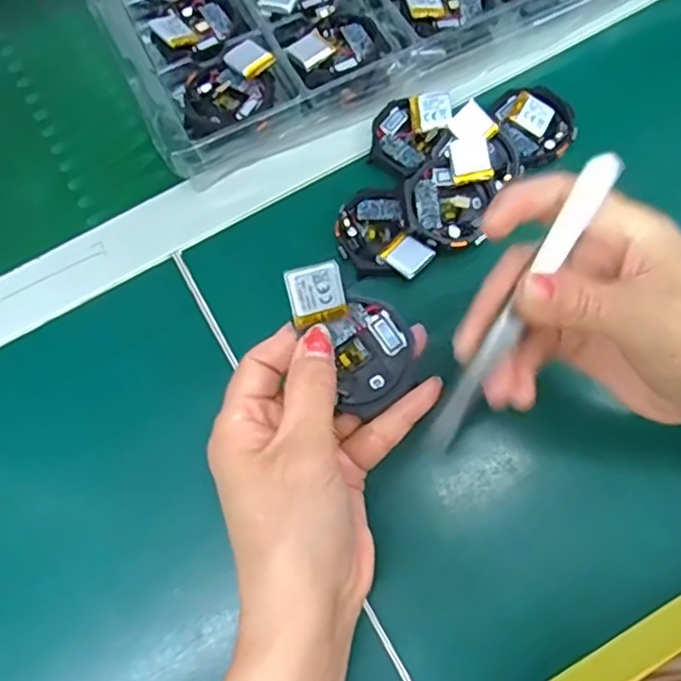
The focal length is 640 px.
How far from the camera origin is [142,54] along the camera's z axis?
0.370m

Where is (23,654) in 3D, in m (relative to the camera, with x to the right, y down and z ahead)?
(-0.151, 0.150, 0.304)

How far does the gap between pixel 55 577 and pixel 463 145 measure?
0.308m

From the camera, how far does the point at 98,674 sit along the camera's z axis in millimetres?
298

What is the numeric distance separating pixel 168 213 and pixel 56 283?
7.4cm

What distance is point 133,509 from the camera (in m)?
0.327

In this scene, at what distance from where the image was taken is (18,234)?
55.5 centimetres

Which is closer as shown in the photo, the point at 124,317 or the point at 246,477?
the point at 246,477

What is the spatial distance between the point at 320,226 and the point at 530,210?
0.527 ft

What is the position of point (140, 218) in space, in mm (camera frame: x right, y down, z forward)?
(-117, -71, 372)

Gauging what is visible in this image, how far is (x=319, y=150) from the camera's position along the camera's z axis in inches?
14.89

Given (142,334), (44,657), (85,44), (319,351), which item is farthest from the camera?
(85,44)

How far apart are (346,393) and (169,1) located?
0.284 metres

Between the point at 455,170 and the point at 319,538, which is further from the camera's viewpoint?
the point at 455,170

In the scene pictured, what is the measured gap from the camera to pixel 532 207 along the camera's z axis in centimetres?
23.4

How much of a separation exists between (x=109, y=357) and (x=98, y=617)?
13.3 cm

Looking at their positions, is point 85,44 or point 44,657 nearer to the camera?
point 44,657

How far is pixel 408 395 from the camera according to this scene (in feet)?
0.869

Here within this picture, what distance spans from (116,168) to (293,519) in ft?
0.884

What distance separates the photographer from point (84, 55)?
1.398 feet

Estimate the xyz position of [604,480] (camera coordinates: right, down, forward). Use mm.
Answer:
(143, 76, 345)

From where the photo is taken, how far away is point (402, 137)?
0.374 metres

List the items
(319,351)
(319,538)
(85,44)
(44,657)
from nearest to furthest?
(319,538) < (319,351) < (44,657) < (85,44)
